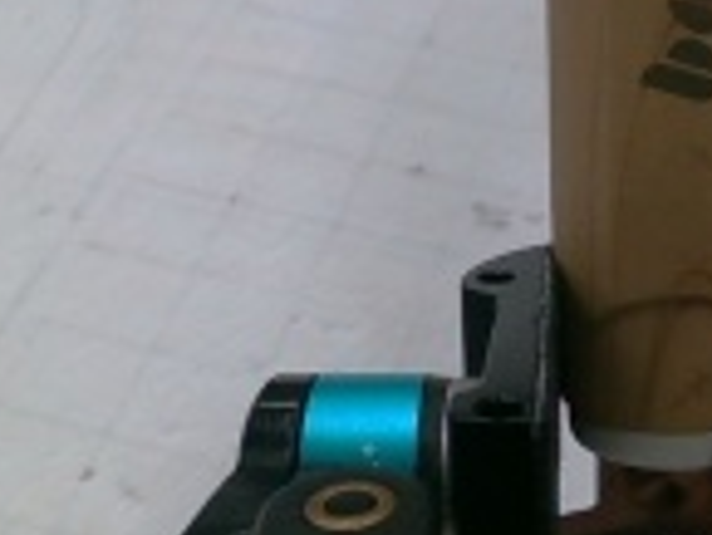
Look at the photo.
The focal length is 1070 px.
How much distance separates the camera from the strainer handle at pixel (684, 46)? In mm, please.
About 78 millimetres.
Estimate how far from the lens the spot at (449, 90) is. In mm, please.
Around 261 millimetres.
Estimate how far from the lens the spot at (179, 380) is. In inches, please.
Approximately 8.7 inches.
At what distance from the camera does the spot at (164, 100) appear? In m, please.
Close to 0.266 metres.
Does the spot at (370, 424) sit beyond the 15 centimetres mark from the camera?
No
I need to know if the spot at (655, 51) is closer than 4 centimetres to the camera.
No
